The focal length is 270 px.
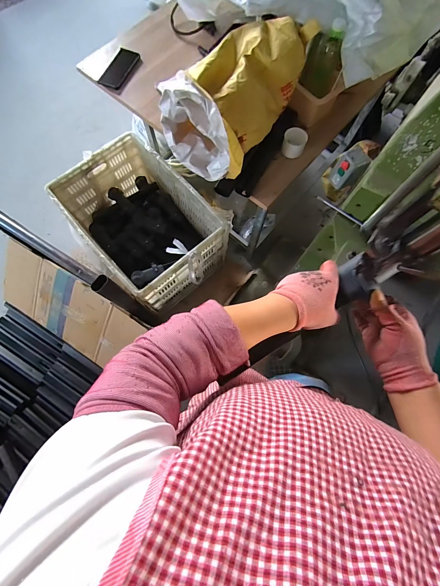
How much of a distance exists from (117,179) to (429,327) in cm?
167.0

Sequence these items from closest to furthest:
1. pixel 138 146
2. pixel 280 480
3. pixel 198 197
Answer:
1. pixel 280 480
2. pixel 198 197
3. pixel 138 146

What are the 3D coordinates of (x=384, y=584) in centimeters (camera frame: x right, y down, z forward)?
(8.5, 15.1, 13.7)

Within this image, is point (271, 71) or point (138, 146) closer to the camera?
point (271, 71)

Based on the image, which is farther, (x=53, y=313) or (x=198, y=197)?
(x=198, y=197)

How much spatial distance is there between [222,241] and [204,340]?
97.6cm

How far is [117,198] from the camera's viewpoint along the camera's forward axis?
4.510 feet

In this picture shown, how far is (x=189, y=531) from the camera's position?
141 millimetres

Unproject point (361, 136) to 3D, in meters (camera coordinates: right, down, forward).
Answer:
(0.878, -0.975, 1.645)

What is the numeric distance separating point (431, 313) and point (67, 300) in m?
1.524

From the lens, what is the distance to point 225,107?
0.601 m

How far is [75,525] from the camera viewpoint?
142 mm

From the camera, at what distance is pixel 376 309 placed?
1.286 ft

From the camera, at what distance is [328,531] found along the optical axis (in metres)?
0.156

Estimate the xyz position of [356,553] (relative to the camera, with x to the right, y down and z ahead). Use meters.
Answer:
(0.078, 0.150, 0.152)

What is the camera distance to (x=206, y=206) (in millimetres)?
1126

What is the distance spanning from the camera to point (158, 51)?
0.900 meters

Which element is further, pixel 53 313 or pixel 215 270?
pixel 215 270

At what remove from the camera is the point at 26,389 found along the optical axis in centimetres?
106.8

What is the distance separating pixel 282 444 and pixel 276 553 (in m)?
0.065

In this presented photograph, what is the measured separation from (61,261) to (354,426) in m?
0.671

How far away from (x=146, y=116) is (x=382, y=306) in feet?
2.831

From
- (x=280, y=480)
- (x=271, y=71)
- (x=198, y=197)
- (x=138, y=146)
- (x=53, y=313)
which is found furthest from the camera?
(x=138, y=146)
